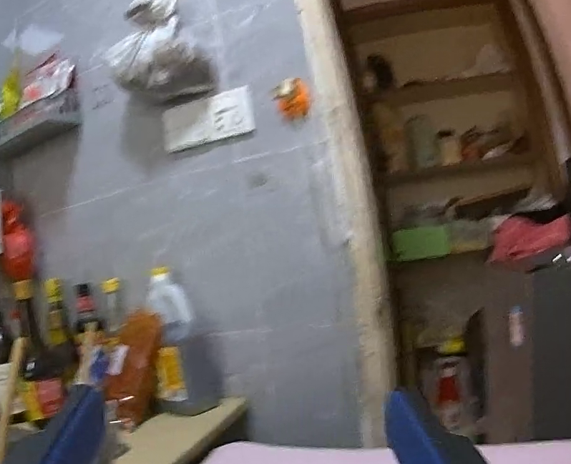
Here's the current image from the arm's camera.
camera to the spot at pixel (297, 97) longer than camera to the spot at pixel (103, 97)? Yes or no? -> No.
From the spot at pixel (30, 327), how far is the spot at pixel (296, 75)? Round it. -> The distance is about 65 centimeters.
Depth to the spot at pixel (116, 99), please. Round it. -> Maybe 84 centimeters.
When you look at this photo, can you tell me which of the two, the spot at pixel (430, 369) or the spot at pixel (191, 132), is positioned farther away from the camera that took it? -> My answer is the spot at pixel (430, 369).
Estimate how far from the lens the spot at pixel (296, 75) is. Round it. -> Roughly 74 centimeters from the viewpoint.
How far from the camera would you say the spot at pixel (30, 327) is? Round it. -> Its depth is about 67 centimeters.
